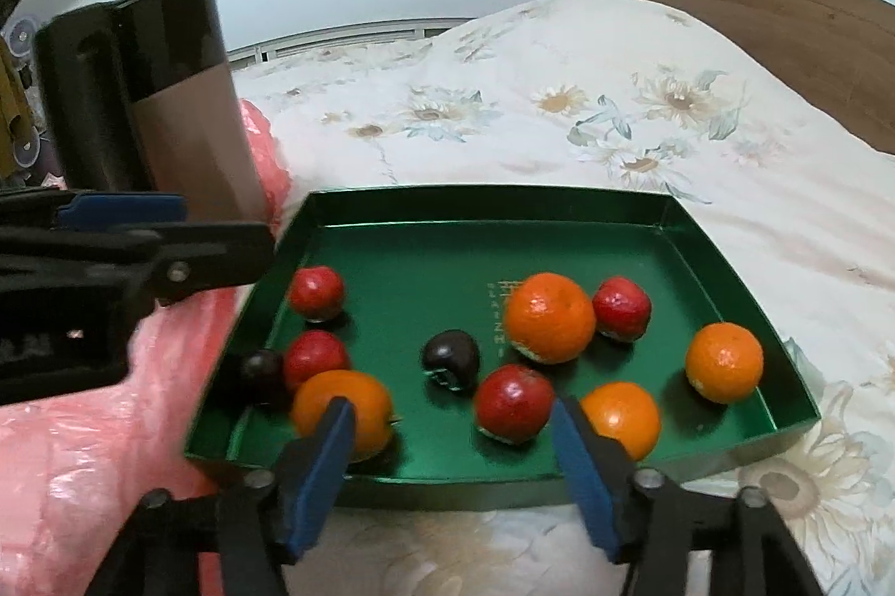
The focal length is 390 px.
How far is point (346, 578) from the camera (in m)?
0.112
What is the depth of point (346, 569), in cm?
11.5
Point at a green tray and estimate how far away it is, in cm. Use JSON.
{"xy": [428, 262], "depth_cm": 25.7}
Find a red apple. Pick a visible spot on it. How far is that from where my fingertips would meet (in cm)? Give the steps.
Where the fingertips would meet: at (456, 407), depth ≈ 12.9 cm
Red apple: at (514, 397), depth ≈ 14.8 cm
Forward = object depth - fingertip depth = 14.8 - 12.9 = 1.9 cm
Right of the fingertips ≈ 2.3 cm
Down from the fingertips ≈ 0.1 cm
Straight-line distance = sqrt(forward^2 + right^2 + down^2) = sqrt(1.9^2 + 2.3^2 + 0.1^2) = 3.0 cm
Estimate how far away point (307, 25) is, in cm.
142.4
